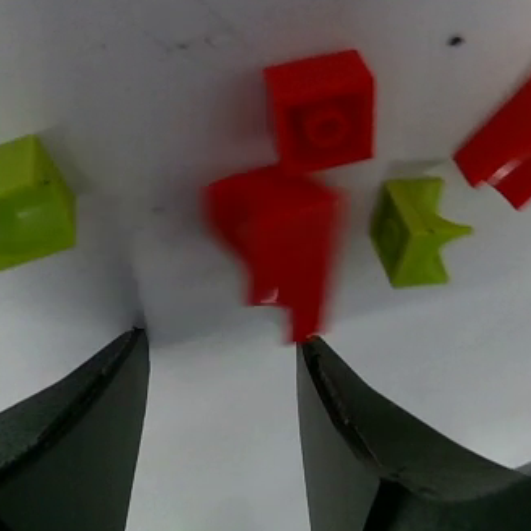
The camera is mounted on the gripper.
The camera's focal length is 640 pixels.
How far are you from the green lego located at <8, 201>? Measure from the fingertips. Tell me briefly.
Around 63mm to the green lego located at <8, 201>.
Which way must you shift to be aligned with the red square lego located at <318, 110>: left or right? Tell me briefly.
That's right.
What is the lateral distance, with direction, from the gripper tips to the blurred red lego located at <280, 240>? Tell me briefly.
About 12mm right.
